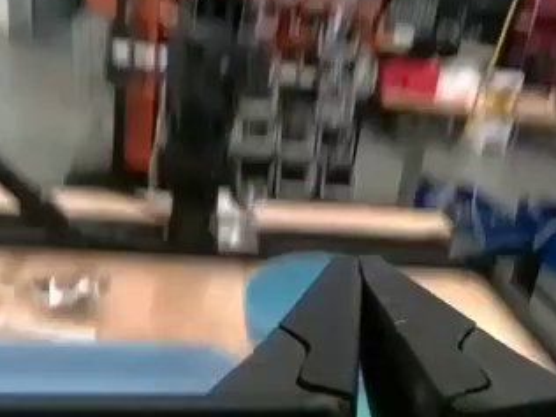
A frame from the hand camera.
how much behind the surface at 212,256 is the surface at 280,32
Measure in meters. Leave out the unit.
1.47
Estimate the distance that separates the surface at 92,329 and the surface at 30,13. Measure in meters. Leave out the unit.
4.33
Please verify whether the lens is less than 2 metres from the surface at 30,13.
no
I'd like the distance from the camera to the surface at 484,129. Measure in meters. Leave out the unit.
4.43
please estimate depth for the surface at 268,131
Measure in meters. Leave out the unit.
2.28
